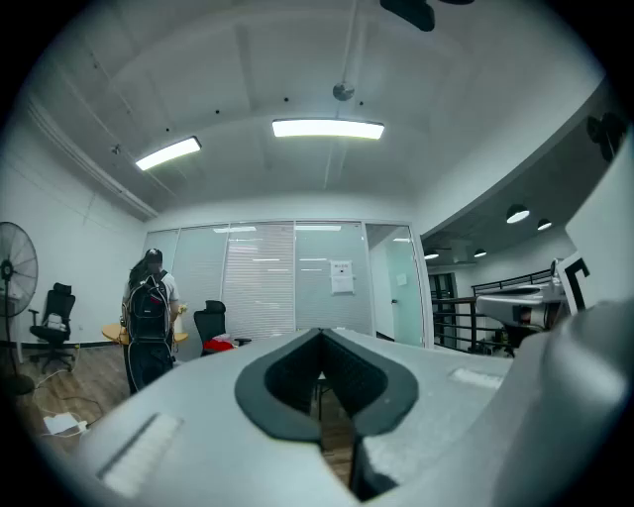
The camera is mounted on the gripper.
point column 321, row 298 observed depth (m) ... 1.99
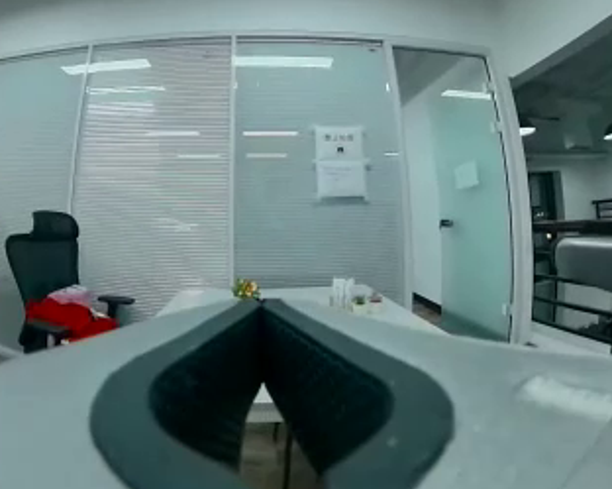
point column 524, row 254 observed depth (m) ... 2.05
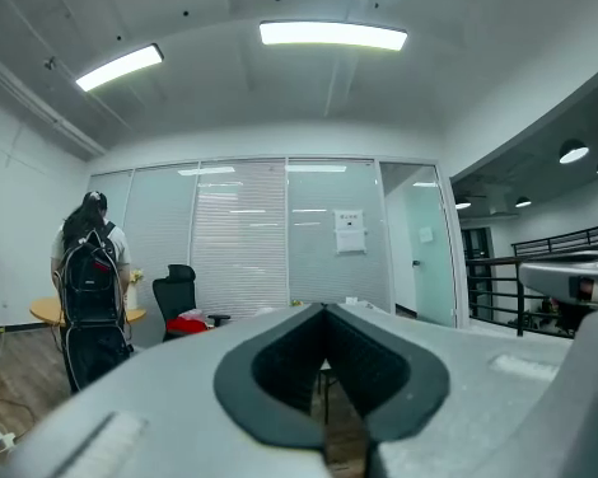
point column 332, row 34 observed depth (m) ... 0.97
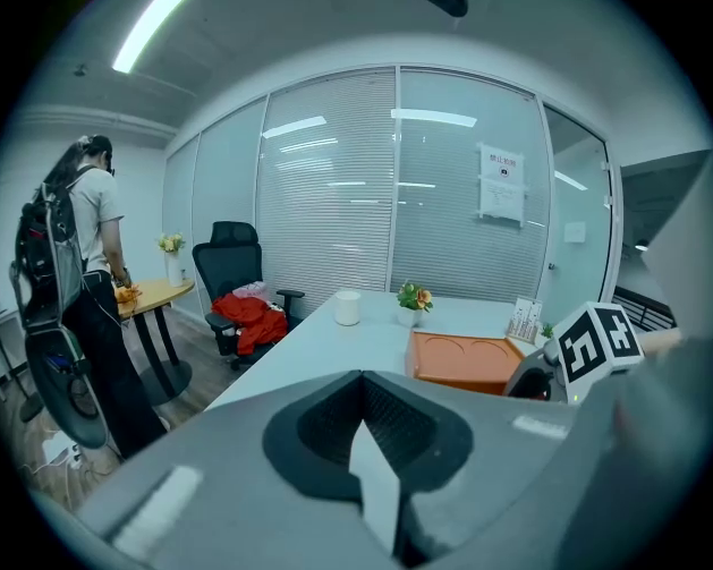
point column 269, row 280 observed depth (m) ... 1.31
